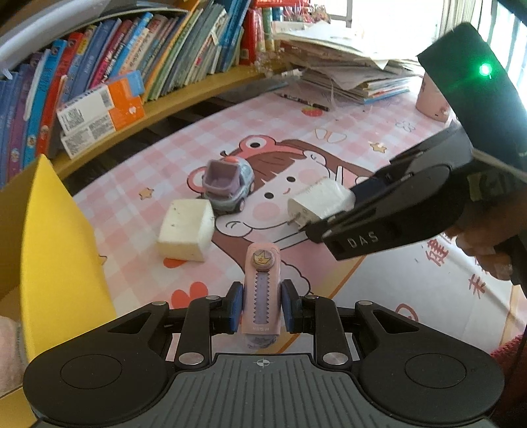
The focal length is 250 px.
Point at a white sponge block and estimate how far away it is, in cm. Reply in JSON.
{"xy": [186, 229], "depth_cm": 20.7}
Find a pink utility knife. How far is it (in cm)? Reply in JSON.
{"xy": [263, 290], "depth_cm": 12.5}
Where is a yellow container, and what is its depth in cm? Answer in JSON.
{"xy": [56, 244], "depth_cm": 13.3}
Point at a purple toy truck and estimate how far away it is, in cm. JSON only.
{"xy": [229, 184], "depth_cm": 22.8}
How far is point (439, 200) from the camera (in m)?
0.09
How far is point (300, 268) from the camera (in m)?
0.21
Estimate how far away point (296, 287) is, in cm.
20.1
